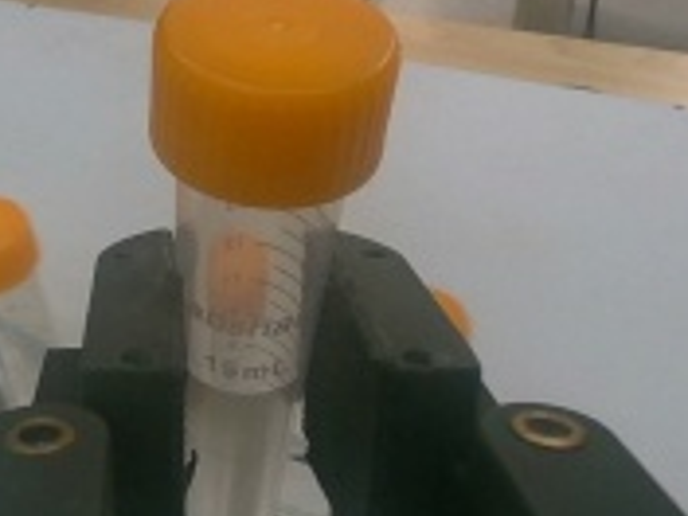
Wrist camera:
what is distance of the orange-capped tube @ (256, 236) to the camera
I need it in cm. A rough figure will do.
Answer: 7
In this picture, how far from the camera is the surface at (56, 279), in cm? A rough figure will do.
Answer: 35
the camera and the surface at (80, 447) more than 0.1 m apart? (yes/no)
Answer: no
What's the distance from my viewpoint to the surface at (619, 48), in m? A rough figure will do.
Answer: 0.56
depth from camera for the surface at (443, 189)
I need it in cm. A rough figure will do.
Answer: 41
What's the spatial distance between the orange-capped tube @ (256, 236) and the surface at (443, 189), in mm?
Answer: 343
